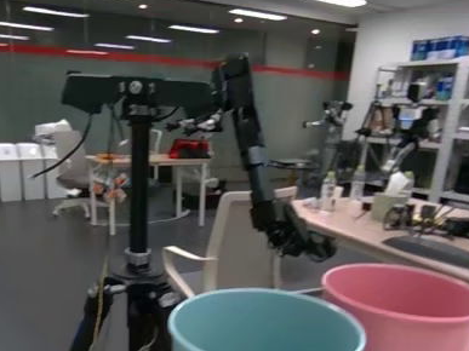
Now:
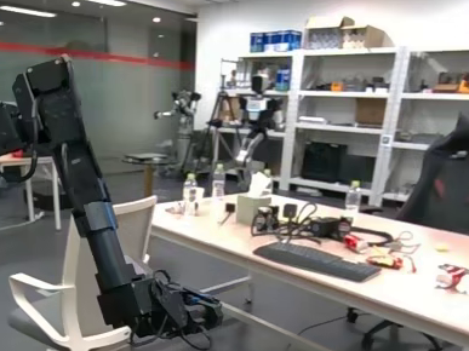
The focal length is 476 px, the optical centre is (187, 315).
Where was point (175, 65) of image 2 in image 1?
[329, 76]
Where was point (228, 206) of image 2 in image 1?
[365, 205]
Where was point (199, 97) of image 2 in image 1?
[350, 107]
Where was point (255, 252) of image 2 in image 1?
[383, 242]
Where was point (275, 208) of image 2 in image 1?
[411, 207]
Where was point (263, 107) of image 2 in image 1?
[418, 115]
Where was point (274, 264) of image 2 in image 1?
[400, 252]
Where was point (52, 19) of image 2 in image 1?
[216, 36]
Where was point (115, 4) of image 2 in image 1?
[276, 18]
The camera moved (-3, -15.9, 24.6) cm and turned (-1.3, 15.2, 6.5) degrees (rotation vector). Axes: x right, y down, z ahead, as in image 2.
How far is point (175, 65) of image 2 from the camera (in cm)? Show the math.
Same point in image 1: (329, 76)
Lens distortion: small
With the camera's turn undone = (329, 76) rotated by (1.3, -15.2, -6.5) degrees = (172, 64)
Disparity in x = 172 - 175 = -3 px, too small to triangulate
Depth ≈ 785.8 cm
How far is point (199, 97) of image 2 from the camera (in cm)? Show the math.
Same point in image 1: (350, 107)
Lens distortion: small
With the camera's turn undone = (350, 107) rotated by (1.3, -15.2, -6.5) degrees = (195, 94)
Disparity in x = 195 - 199 = -4 px, too small to triangulate
Depth ≈ 714.5 cm
